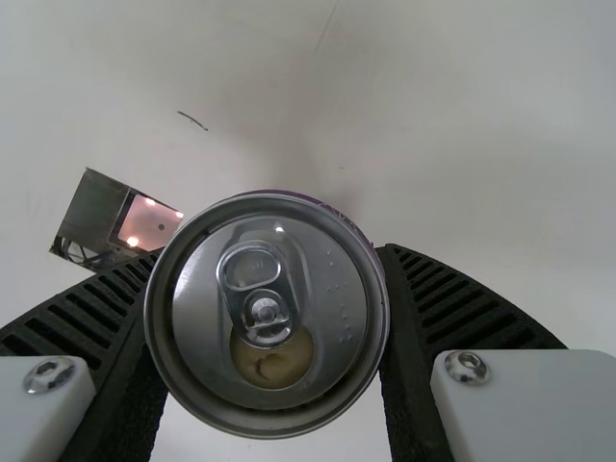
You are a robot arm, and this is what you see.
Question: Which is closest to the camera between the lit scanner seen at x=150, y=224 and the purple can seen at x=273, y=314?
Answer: The purple can.

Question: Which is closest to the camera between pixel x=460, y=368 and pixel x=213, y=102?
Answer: Pixel x=460, y=368.

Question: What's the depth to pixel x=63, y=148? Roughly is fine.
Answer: 24 cm.

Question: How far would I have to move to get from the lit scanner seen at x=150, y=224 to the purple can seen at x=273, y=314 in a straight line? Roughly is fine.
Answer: 19 cm.

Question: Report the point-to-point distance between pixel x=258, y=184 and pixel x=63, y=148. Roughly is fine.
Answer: 13 cm.

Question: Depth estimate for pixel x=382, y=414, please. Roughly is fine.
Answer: 24 cm.

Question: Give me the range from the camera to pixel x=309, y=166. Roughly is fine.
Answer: 24 cm.

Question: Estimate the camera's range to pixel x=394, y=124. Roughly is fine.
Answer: 23 cm.

